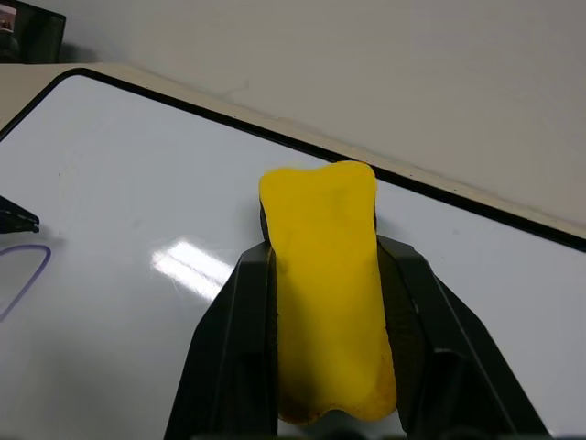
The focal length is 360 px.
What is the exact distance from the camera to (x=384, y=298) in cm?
8.9

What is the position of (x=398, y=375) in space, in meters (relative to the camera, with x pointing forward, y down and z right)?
(0.079, 0.034, 0.024)

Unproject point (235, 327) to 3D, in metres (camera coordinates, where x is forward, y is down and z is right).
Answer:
(0.066, 0.020, -0.010)

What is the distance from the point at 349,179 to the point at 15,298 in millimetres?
128

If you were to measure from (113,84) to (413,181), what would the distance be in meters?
0.150

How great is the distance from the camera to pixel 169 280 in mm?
128

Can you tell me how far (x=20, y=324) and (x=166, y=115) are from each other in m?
0.099

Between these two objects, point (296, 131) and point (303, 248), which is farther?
point (296, 131)

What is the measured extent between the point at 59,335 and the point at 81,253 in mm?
31

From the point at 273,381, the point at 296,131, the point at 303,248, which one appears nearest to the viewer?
the point at 273,381

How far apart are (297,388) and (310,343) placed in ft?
0.035

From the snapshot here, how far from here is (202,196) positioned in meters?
0.141

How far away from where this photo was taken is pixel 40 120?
170 mm

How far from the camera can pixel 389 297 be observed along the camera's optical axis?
0.085 m

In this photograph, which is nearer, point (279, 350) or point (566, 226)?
point (279, 350)

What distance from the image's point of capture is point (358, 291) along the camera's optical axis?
91mm

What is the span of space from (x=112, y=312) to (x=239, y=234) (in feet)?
0.171

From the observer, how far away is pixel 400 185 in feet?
0.434

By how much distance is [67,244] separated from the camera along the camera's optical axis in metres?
0.140

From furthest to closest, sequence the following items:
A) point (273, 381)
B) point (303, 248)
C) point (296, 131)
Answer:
1. point (296, 131)
2. point (303, 248)
3. point (273, 381)

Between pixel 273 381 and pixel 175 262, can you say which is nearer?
pixel 273 381

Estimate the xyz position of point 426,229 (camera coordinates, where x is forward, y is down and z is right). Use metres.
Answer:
(0.121, 0.003, 0.046)

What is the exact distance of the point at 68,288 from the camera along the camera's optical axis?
13.2 centimetres
